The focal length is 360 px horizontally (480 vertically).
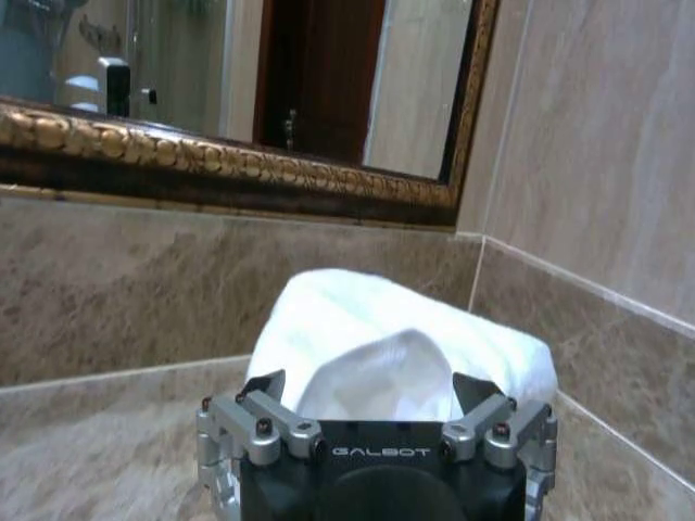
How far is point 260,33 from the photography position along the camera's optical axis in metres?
1.34

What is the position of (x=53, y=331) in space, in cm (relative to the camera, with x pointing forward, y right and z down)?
(29.9, -25.1, 4.3)

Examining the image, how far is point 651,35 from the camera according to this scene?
0.41 m

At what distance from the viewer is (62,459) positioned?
247mm

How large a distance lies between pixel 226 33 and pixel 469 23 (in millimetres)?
1462

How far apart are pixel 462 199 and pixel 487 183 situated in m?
0.05

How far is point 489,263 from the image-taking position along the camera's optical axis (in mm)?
559

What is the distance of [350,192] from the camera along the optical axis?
41.0cm

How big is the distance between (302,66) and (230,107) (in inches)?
16.72

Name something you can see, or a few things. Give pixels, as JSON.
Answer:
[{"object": "white cloth", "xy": [391, 347]}]

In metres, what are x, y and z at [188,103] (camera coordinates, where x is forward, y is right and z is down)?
(2.088, -0.957, -0.709)

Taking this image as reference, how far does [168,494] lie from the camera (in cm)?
24.2

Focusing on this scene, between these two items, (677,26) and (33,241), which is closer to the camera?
(33,241)

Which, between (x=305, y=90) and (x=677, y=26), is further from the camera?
(x=305, y=90)

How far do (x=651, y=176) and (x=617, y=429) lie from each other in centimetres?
22.5

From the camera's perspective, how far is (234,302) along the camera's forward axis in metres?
0.38

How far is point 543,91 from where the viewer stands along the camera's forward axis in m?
0.51

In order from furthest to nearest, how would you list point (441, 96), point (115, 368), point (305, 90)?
point (305, 90), point (441, 96), point (115, 368)
